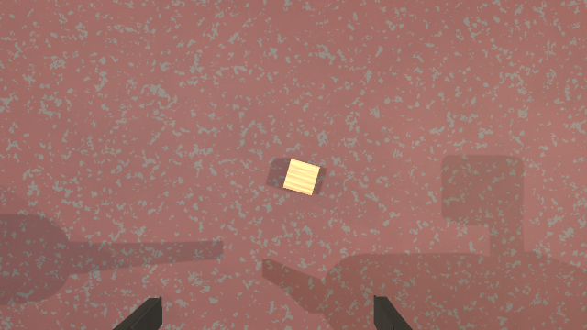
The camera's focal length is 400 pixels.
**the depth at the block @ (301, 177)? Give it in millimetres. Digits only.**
254

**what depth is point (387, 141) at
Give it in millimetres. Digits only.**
273

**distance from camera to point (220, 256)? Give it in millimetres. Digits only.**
274

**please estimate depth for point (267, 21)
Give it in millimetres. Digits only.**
269

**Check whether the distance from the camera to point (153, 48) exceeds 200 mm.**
yes

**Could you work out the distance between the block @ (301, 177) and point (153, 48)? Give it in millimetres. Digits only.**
134

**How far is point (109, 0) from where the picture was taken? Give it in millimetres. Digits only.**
268

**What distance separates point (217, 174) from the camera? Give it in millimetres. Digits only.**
272

